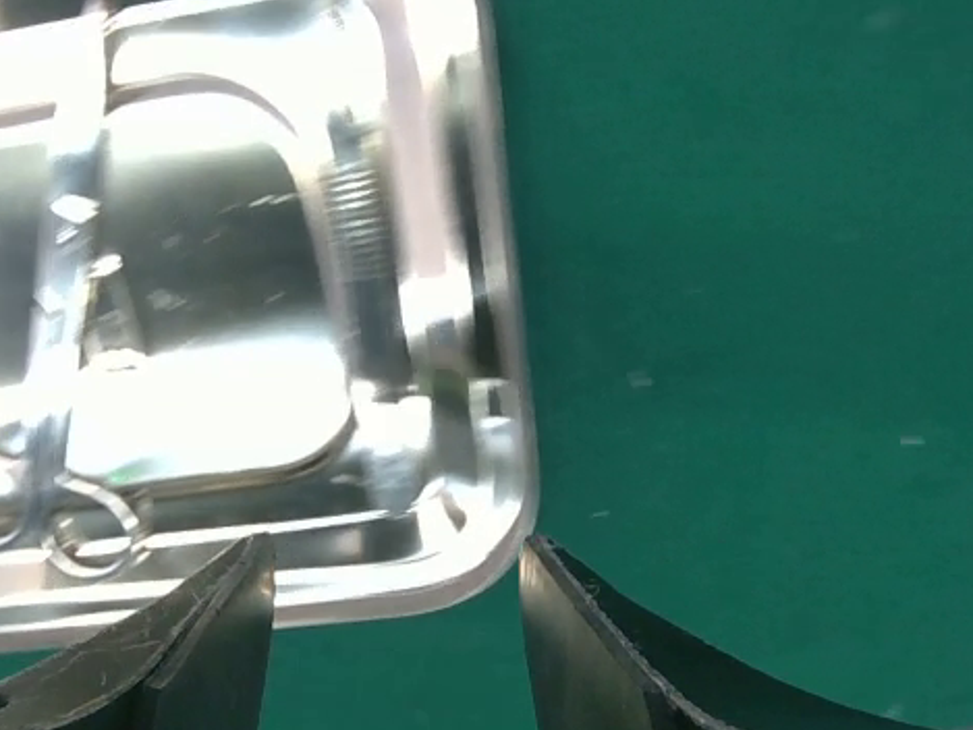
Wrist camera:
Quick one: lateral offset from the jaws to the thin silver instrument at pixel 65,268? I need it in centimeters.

7.5 centimeters to the left

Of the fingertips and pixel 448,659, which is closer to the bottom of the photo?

pixel 448,659

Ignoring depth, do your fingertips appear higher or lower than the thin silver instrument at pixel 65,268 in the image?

lower

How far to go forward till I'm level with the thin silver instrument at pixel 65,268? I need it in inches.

2.7 inches

